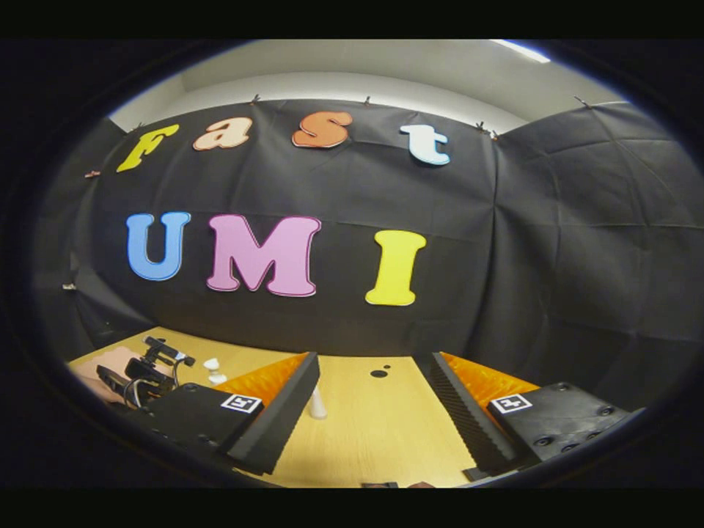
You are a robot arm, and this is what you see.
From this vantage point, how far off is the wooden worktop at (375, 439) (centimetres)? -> 33
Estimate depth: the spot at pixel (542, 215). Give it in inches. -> 21
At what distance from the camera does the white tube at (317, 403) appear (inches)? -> 16
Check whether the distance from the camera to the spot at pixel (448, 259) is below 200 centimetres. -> yes
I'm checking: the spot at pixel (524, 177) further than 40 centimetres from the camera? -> yes
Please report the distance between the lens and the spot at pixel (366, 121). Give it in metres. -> 0.64
